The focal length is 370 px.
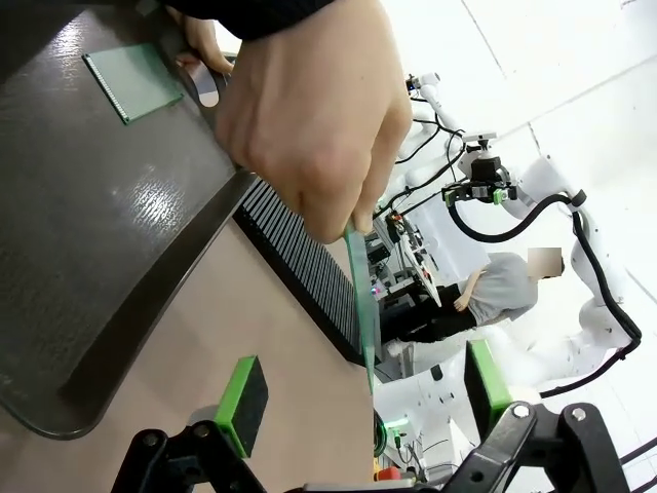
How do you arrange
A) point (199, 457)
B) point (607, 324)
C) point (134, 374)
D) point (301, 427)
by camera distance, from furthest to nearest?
point (607, 324), point (301, 427), point (134, 374), point (199, 457)

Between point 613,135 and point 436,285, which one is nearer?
point 436,285

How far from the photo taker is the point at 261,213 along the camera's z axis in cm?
54.7

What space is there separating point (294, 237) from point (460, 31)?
140.32 inches

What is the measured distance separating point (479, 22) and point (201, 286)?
3.867 m

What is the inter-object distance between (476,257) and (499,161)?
70.63 inches

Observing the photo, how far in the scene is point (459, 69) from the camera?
3.300 m

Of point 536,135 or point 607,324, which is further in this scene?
point 536,135

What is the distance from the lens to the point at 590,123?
334.0cm

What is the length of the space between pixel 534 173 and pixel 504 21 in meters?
3.344

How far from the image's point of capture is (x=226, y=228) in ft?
1.582

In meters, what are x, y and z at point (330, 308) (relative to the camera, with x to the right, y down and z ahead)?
(0.003, 0.092, 0.604)

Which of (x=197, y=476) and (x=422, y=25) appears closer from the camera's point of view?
(x=197, y=476)

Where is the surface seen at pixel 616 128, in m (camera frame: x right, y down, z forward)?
(3.407, -1.457, 3.290)

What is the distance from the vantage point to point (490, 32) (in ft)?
9.969

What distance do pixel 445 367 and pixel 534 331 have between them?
2870mm

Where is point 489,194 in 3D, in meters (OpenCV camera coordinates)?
(0.305, -0.109, 0.658)

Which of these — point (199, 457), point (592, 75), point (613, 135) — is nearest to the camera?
point (199, 457)

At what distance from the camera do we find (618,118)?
3217mm

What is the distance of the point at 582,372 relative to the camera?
2.409 feet

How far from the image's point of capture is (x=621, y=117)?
319.8 cm

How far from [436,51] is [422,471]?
357.3 centimetres

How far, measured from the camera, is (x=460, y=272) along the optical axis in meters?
2.434
